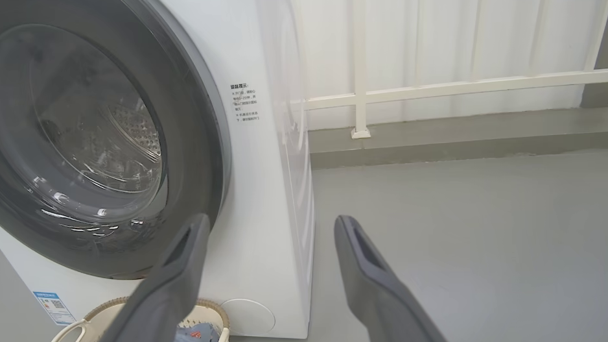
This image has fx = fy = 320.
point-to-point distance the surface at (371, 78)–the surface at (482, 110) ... 0.483 m.
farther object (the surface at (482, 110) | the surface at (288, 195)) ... The surface at (482, 110).
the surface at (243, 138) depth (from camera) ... 0.411 m.
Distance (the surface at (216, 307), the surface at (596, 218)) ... 0.952 m.
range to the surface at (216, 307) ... 0.522 m.
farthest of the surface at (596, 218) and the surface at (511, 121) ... The surface at (511, 121).
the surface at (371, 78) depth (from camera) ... 1.298 m.
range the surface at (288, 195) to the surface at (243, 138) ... 0.106 m.
